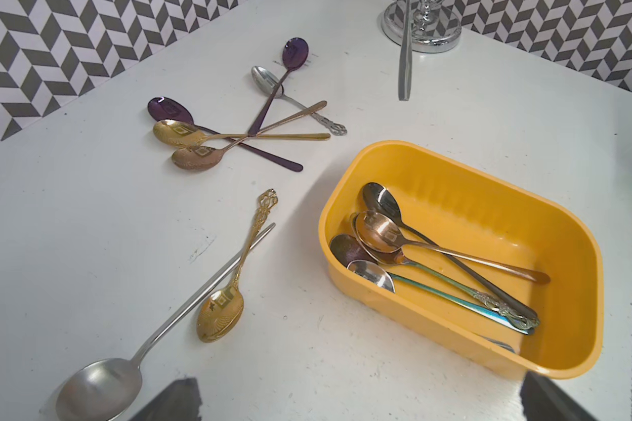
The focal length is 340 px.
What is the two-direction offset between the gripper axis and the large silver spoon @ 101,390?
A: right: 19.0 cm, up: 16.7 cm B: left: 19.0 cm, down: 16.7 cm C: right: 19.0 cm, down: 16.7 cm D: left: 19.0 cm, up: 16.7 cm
B: left: 19.0 cm, down: 16.7 cm
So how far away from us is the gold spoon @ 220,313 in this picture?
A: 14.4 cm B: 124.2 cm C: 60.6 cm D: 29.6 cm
D: 29.6 cm
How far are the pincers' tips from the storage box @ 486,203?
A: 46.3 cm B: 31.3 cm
B: 31.3 cm
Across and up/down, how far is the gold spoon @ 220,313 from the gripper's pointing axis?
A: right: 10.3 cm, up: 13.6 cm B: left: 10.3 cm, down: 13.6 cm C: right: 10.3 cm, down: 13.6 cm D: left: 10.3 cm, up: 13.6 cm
B: left: 10.3 cm, down: 13.6 cm
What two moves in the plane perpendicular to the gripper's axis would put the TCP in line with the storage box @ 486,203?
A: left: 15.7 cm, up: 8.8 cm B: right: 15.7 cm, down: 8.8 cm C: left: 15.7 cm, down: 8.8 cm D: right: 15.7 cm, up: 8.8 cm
B: right: 15.7 cm, down: 8.8 cm
